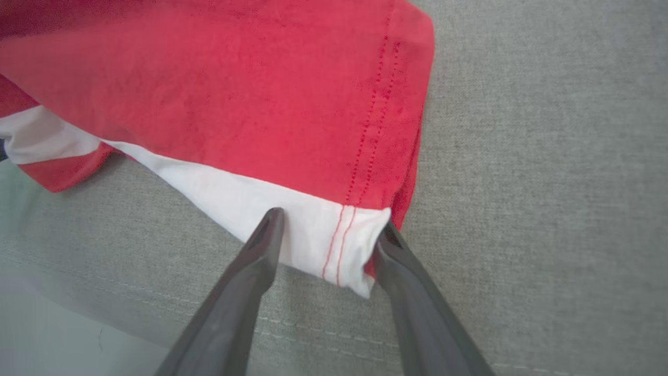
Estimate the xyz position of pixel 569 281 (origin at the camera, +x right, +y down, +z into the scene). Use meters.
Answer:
(0.077, 0.031, 0.080)

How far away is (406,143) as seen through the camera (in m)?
0.098

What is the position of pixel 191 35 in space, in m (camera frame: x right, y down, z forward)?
(-0.066, -0.071, 0.117)

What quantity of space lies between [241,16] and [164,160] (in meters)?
0.080

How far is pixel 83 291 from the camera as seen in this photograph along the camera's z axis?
13.8cm

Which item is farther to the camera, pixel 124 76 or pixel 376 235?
pixel 124 76

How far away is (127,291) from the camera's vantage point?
129 millimetres

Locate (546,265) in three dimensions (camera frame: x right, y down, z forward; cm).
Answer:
(7.0, 2.6, 8.1)

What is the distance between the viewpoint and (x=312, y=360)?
0.335ft

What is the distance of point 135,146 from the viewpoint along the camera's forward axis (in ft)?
0.427

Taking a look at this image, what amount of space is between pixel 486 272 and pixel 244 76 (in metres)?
0.125

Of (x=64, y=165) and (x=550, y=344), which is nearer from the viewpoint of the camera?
(x=550, y=344)

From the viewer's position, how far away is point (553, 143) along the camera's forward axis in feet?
0.301

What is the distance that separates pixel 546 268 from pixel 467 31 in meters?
0.112

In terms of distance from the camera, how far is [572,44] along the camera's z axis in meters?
0.107

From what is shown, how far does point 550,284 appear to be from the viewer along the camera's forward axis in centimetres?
8.2

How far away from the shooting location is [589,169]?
85 millimetres

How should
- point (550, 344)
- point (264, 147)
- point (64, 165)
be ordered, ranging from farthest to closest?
point (64, 165) > point (264, 147) > point (550, 344)

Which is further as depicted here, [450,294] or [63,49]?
[63,49]

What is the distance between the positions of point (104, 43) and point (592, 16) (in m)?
0.233

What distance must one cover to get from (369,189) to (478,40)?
0.303 ft

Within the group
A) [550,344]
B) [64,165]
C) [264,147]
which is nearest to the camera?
[550,344]

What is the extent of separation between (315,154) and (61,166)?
0.175m
